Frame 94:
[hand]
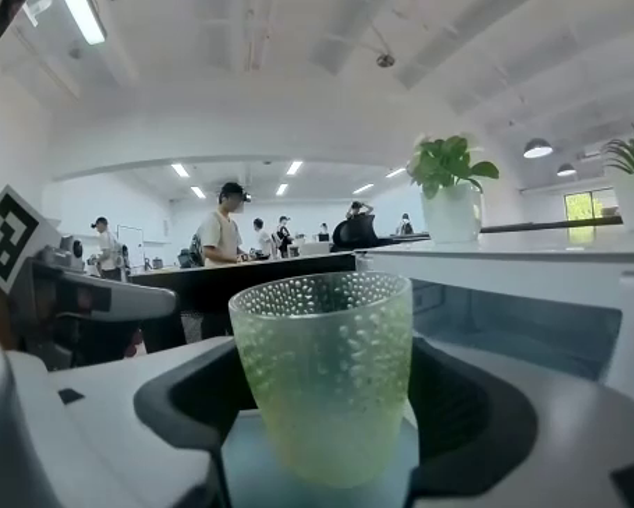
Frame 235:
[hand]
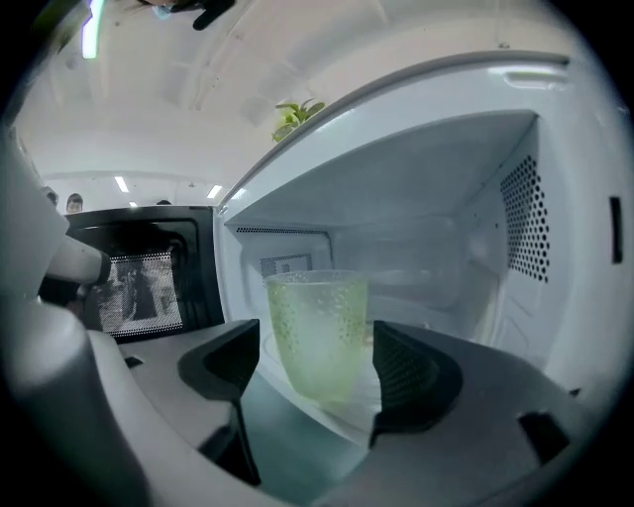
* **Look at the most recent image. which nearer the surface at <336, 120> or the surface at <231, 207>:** The surface at <336, 120>.
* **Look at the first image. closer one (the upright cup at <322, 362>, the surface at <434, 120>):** The upright cup at <322, 362>.
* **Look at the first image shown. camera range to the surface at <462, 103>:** 2.77m.
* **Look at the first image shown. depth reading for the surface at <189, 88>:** 1.99m.
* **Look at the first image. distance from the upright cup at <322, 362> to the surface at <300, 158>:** 2.82m.
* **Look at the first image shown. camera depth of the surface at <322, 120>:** 2.58m.
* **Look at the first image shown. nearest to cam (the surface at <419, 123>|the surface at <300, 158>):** The surface at <300, 158>.
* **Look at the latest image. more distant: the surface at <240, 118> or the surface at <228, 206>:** The surface at <240, 118>.
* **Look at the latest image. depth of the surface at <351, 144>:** 0.06m.
